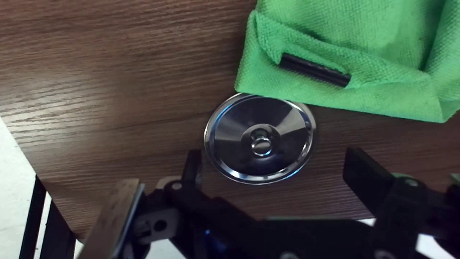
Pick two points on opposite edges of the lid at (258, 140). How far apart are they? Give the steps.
Actual size ≈ 9.7 cm
Edge pixels: (205, 131), (311, 150)
Size in the image = sqrt((311 - 205)^2 + (150 - 131)^2) = 108 px
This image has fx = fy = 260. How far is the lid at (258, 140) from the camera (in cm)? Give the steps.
Depth = focal length * actual size / size in the image = 260 * 9.7 / 108 = 23.4 cm
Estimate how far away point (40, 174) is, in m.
0.259
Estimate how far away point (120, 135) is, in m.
0.238
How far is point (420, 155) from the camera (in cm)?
24.8
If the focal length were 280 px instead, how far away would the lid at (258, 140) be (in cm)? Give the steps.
Depth = focal length * actual size / size in the image = 280 * 9.7 / 108 = 25.1 cm
